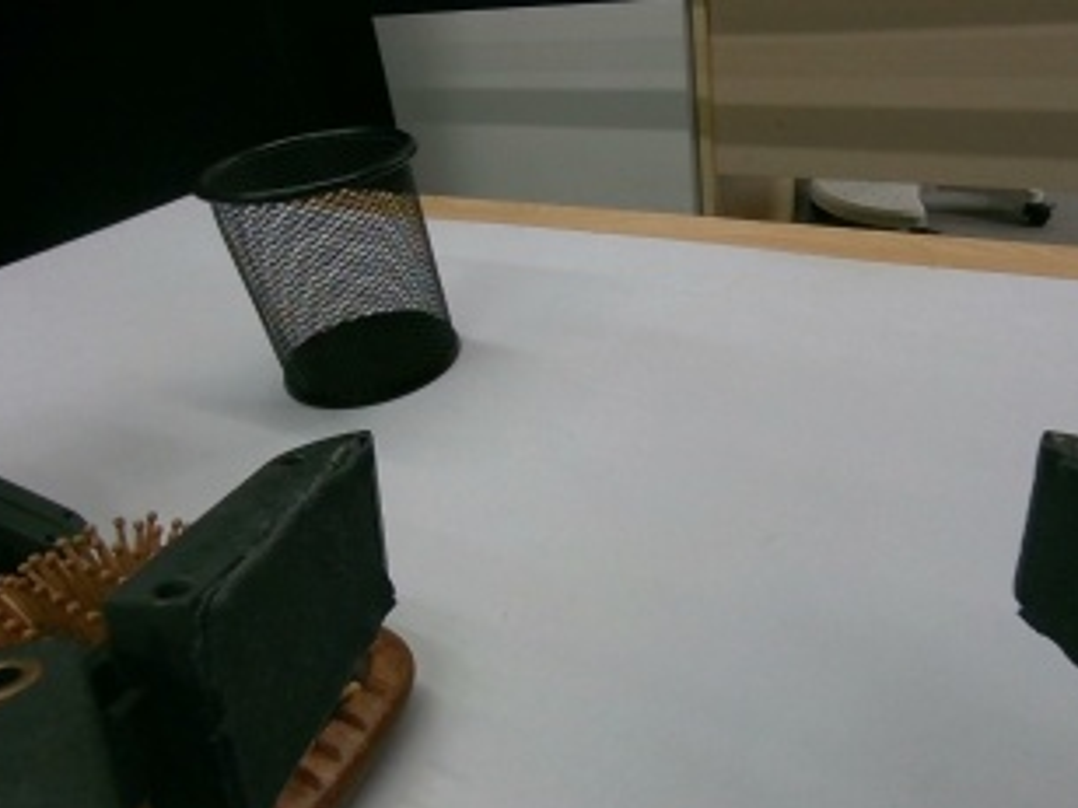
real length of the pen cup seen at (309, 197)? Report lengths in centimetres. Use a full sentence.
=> In the real world, the longest dimension of the pen cup seen at (309, 197) is about 12.6 cm.
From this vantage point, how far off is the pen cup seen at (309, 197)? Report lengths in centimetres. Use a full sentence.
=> The pen cup seen at (309, 197) has a depth from the camera of 28.1 cm.
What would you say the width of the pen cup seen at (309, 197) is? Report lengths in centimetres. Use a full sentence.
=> From the image, the width of the pen cup seen at (309, 197) is estimated at 7.5 cm.
